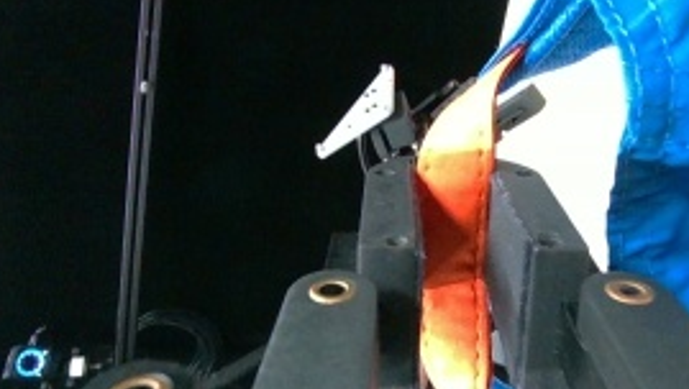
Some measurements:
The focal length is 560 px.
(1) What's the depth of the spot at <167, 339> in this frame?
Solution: About 134 cm.
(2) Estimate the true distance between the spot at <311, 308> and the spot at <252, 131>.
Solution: About 118 cm.
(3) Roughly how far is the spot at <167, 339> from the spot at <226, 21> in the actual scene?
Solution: About 73 cm.
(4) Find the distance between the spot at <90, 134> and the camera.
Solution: About 115 cm.
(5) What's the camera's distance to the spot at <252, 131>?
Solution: About 123 cm.
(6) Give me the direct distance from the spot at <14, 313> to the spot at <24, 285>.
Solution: About 7 cm.
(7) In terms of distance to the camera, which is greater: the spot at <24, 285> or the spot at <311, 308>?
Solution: The spot at <24, 285>.
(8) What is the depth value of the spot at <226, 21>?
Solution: About 114 cm.
